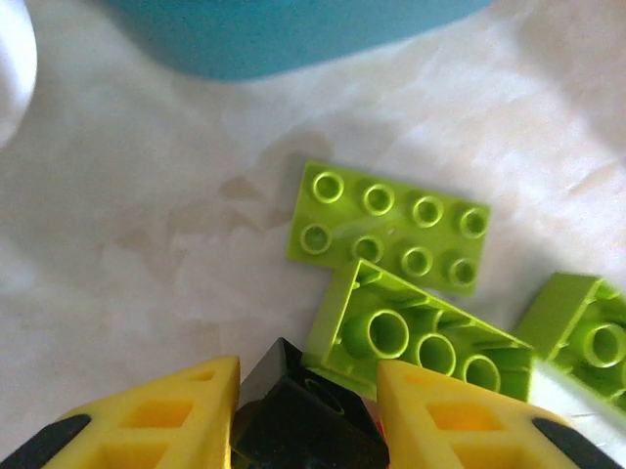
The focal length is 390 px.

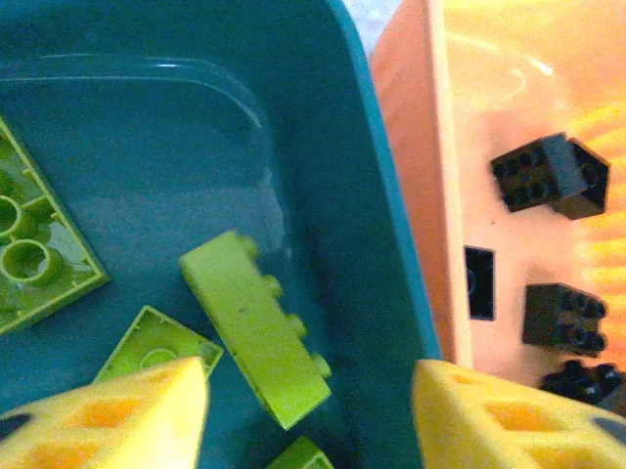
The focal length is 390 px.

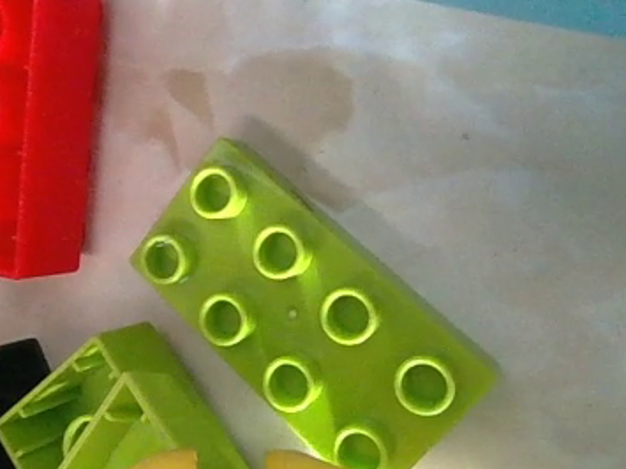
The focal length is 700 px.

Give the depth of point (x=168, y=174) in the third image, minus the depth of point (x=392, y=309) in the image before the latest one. 23 mm
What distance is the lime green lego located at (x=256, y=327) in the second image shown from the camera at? Around 124 mm
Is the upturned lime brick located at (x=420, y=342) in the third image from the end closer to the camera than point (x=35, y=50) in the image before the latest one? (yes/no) Yes
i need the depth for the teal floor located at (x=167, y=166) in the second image Around 153 mm
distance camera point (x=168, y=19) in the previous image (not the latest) Around 137 mm
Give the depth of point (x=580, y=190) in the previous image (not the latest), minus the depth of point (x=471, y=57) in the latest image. 64 mm
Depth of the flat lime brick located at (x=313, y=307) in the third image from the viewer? Around 120 mm
